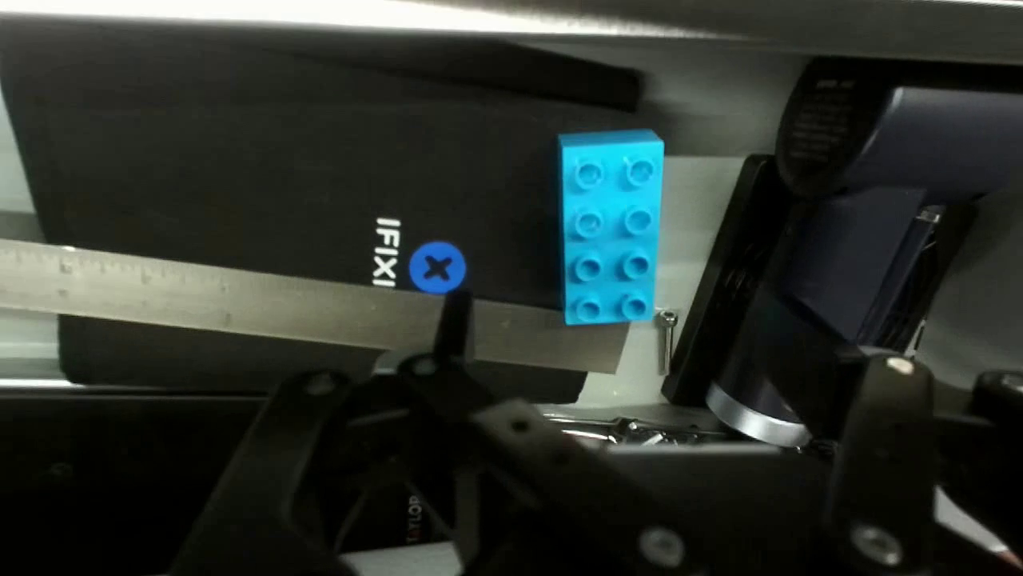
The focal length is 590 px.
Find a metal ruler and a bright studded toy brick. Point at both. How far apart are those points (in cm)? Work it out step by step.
Metal ruler: at (319, 312), depth ≈ 20.5 cm
Bright studded toy brick: at (613, 228), depth ≈ 19.7 cm
Gap across the image ≈ 10.6 cm
Depth gap = 20.5 - 19.7 = 0.8 cm
Straight-line distance = √(gap across the image² + depth gap²) = √(10.6² + 0.8²) = 10.6 cm
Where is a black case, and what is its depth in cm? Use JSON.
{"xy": [280, 168], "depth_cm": 19.1}
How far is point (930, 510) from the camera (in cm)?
7.3
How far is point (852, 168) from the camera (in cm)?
20.0
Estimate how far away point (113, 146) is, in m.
0.18
